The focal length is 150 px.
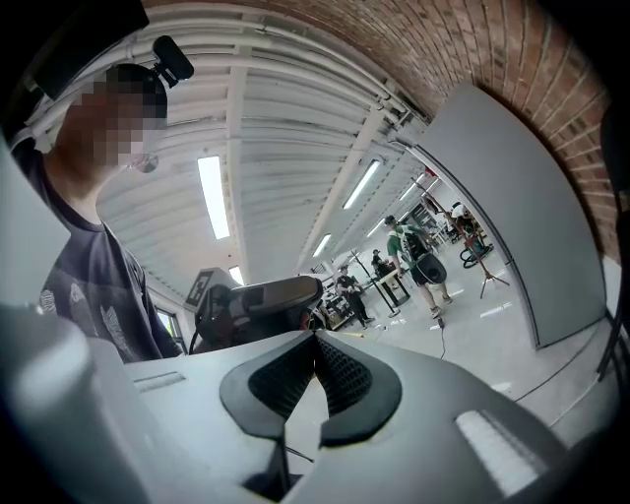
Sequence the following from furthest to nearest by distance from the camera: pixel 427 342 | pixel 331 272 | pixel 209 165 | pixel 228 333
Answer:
pixel 331 272, pixel 427 342, pixel 209 165, pixel 228 333

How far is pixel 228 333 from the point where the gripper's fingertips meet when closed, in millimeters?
116

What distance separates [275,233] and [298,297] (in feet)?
10.731

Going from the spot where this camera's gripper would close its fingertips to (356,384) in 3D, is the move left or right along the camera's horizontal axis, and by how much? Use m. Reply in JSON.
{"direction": "right", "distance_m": 0.029}

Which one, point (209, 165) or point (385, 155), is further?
point (385, 155)

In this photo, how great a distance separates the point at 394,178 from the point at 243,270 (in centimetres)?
493.7

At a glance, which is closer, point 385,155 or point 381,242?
point 385,155

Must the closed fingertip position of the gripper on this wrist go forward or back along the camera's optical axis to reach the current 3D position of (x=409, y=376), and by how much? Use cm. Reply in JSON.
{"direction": "back", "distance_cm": 5.8}

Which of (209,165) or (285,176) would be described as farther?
(285,176)

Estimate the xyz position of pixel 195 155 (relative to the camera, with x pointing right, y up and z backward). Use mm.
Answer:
(-1281, 1084, -1144)

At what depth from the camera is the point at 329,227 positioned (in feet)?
13.532

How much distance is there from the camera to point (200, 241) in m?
2.203

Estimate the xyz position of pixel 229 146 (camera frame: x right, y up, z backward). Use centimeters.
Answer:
(-85.0, 109.8, -115.8)

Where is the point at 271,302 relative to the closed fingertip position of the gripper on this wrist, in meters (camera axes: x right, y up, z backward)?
(-0.040, 0.003, -0.045)

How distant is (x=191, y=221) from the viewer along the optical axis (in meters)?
1.810

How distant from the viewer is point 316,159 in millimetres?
2118

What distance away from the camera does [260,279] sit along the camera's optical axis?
15.973 feet

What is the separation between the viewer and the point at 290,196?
2.548 m

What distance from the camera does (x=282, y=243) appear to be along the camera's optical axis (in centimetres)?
375.1

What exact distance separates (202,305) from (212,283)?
0.108 ft

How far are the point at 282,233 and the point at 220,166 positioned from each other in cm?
229.4

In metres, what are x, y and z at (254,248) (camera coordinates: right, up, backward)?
(-1.400, 0.179, -3.270)

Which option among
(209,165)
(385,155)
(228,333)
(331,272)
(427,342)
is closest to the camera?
(228,333)

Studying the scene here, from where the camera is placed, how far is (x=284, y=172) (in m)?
2.035

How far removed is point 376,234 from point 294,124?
4.012 metres

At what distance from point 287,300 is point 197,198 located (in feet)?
7.401

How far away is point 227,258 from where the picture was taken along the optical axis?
3035 millimetres
